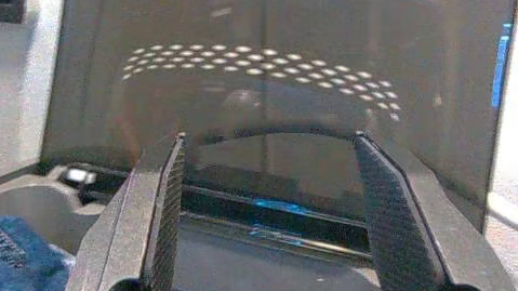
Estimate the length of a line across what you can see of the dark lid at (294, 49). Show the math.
Actual size ≈ 41.8 cm
Opposite edges: (63, 16), (503, 79)
Size in the image = √((503 - 63)² + (79 - 16)²) = 444 px
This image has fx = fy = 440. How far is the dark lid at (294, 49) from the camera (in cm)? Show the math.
Depth = focal length × actual size / size in the image = 440 × 41.8 / 444 = 41.4 cm
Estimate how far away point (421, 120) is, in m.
0.375
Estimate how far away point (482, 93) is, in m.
0.360
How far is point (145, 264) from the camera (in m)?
0.070
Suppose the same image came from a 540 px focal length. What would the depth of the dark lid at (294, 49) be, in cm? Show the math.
Depth = focal length × actual size / size in the image = 540 × 41.8 / 444 = 50.8 cm
